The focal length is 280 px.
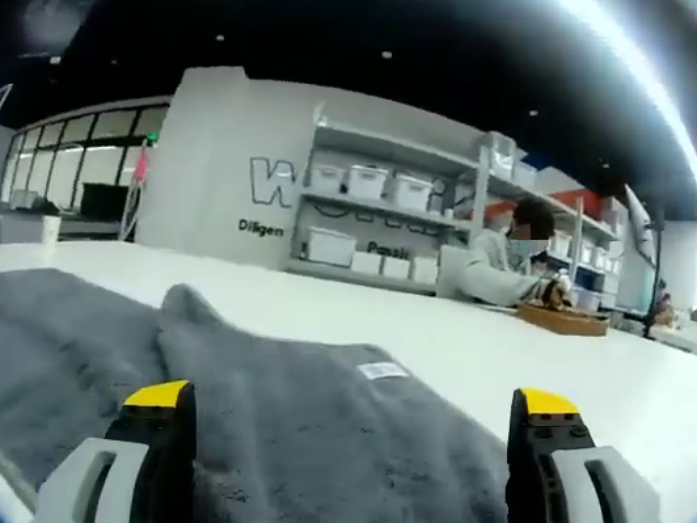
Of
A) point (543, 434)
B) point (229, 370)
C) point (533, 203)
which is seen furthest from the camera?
point (533, 203)

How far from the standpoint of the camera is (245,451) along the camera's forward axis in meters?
0.126

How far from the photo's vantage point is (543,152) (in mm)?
2857

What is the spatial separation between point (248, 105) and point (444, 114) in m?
2.213

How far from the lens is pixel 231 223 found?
100.98 inches

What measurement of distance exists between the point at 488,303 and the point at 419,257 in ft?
4.580

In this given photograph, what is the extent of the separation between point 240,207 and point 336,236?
105.2cm

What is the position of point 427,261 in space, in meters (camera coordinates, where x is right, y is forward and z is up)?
(0.719, 2.454, 0.000)

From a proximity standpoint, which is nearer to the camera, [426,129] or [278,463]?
[278,463]

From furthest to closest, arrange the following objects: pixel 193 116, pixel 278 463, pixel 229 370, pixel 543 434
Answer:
pixel 193 116, pixel 229 370, pixel 278 463, pixel 543 434

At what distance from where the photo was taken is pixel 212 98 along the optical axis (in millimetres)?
2338

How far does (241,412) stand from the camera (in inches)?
6.31

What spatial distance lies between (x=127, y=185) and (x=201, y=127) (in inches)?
52.66

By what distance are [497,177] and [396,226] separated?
1128 millimetres

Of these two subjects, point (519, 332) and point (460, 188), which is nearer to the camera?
point (519, 332)

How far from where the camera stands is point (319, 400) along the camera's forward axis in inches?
8.03

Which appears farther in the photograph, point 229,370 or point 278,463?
point 229,370

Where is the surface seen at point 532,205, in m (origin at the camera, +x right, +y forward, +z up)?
(0.873, 1.091, 0.269)

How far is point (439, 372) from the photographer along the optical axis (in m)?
0.329

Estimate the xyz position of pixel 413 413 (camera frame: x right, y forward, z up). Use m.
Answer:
(0.055, 0.205, -0.128)

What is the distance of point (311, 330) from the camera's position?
0.417 m

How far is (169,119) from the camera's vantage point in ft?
7.314

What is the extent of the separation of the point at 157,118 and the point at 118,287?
3852mm
